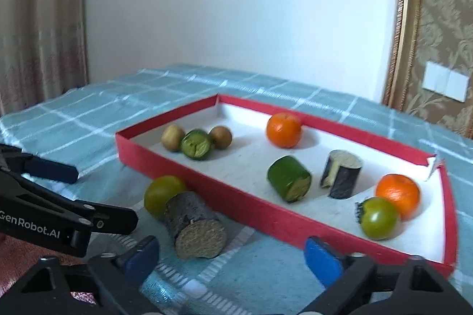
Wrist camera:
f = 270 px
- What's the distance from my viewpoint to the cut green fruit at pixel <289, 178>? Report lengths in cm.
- I'd estimate 21cm.
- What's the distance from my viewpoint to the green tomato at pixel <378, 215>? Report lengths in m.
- 0.18m, roughly.
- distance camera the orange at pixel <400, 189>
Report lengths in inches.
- 8in, roughly.
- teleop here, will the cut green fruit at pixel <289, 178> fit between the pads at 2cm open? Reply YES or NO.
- NO.
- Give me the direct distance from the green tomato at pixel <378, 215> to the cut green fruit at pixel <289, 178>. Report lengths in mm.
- Just about 76mm.
